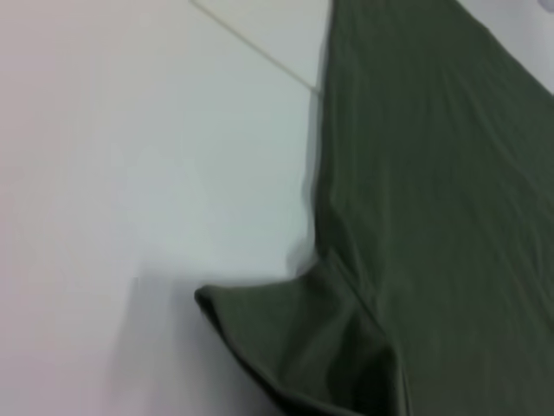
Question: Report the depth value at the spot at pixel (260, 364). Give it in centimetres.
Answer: about 23.2 cm

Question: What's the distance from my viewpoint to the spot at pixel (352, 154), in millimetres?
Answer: about 348 mm

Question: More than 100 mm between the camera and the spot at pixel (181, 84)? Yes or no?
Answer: yes

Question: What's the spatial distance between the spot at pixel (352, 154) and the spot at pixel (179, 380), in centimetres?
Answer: about 19.5 cm

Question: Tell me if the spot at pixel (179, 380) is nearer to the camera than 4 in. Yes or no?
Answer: no

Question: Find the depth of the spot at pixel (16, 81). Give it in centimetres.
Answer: about 21.8 cm

